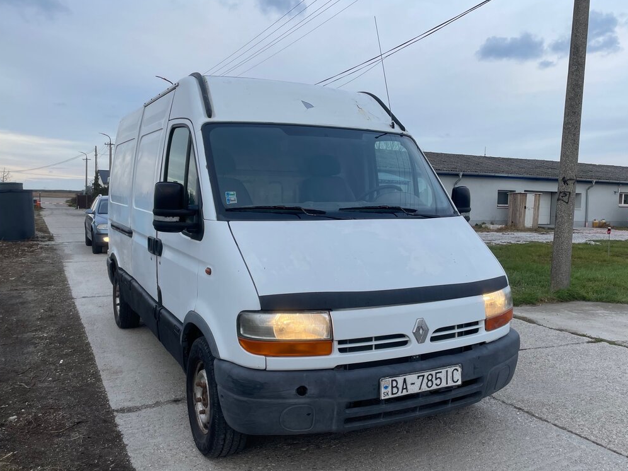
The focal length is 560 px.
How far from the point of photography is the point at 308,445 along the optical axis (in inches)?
140

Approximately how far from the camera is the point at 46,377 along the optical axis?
4966 mm

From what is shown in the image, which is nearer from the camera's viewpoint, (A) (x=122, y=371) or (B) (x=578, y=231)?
(A) (x=122, y=371)

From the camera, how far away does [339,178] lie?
392 centimetres

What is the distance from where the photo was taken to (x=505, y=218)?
29645mm

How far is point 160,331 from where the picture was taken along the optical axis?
14.5ft

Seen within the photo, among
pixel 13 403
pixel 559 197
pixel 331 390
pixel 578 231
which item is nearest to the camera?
pixel 331 390

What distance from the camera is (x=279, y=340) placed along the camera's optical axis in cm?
285

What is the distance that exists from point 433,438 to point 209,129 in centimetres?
254

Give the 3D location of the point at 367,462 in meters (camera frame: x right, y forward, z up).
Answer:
(0.32, 3.33, -1.36)

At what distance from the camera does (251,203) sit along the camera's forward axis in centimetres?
350

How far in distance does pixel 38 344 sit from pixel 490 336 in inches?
191

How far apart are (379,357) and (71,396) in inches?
111

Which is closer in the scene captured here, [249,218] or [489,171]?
[249,218]

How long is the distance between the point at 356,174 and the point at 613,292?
6.78m

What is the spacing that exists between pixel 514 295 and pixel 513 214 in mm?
21336

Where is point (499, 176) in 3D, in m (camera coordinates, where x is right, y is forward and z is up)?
(9.87, 29.17, 3.12)

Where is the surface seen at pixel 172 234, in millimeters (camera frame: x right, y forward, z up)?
(-1021, 4070, 9)

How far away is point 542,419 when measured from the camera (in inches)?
154

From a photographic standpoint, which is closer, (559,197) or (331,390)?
(331,390)

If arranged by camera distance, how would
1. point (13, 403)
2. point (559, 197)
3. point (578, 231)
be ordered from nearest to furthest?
1. point (13, 403)
2. point (559, 197)
3. point (578, 231)

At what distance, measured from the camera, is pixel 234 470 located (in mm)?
3257

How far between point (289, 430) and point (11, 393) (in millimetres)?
2827
